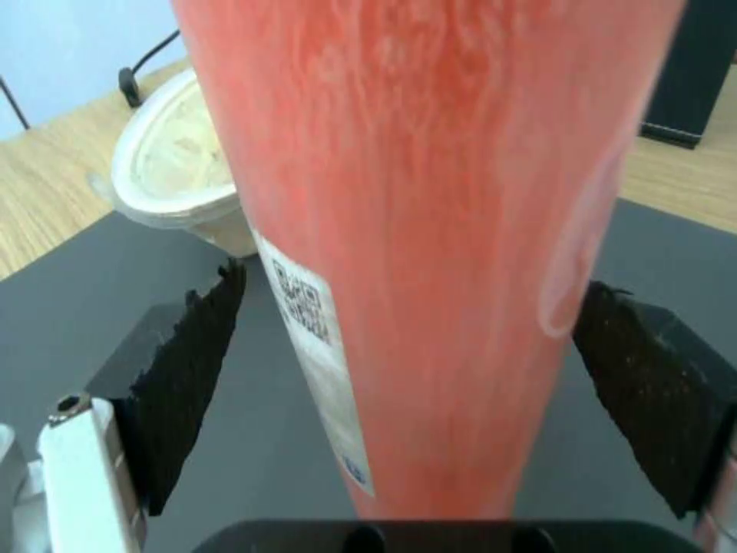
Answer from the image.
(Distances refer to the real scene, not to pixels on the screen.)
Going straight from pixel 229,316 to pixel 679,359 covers 11.1 centimeters.
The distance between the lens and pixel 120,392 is 7.1 centimeters.
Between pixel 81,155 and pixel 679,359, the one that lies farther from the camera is pixel 81,155.
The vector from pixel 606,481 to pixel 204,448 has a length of 18.3 centimeters.
